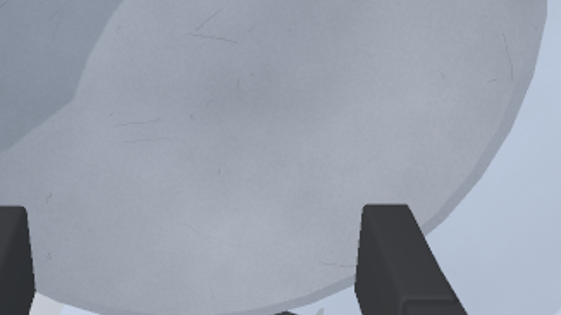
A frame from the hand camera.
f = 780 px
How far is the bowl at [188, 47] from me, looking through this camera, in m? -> 0.200
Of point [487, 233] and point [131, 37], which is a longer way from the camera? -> point [487, 233]
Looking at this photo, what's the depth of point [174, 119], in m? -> 0.209
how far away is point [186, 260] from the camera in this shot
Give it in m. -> 0.206
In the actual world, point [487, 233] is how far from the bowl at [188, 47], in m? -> 0.108
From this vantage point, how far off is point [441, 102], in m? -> 0.195
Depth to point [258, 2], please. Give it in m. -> 0.197
